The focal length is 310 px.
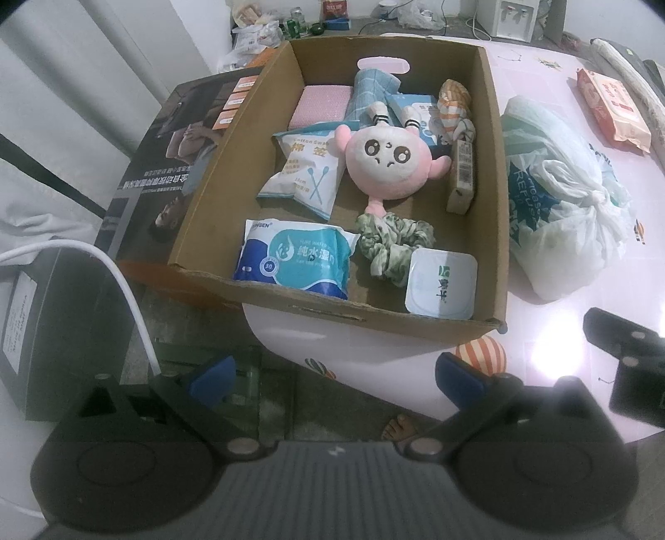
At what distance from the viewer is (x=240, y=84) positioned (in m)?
0.562

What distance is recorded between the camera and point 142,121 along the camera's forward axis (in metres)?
1.081

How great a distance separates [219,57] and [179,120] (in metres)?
0.926

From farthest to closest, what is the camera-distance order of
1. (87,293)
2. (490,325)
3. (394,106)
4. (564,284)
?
(87,293) > (394,106) > (564,284) > (490,325)

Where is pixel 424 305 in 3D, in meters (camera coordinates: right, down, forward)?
(0.075, 0.015, 0.257)

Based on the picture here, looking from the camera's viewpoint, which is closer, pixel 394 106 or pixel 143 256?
pixel 394 106

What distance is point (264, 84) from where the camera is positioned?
31.9 centimetres

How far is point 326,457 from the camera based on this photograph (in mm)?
58

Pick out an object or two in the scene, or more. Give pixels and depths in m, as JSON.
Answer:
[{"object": "dark printed carton", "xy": [166, 166], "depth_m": 0.522}, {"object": "cotton-swab bag", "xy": [306, 175], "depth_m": 0.337}, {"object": "white square pack", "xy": [441, 285], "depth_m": 0.259}, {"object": "knotted white plastic bag", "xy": [561, 200], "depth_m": 0.238}, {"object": "cardboard box", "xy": [497, 175], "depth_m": 0.225}, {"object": "blue wet-wipe pack", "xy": [295, 258], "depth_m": 0.305}]

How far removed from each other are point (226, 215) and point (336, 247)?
0.409 feet

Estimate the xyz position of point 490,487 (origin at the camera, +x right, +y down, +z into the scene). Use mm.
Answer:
(29, 38, 44)

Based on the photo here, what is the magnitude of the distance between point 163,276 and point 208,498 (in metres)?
0.572

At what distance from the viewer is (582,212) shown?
9.11 inches

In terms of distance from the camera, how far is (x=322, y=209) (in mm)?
348

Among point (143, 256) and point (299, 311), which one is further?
point (143, 256)

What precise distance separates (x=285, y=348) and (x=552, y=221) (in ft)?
1.074

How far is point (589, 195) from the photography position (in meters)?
0.226

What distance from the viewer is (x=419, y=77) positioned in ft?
1.190
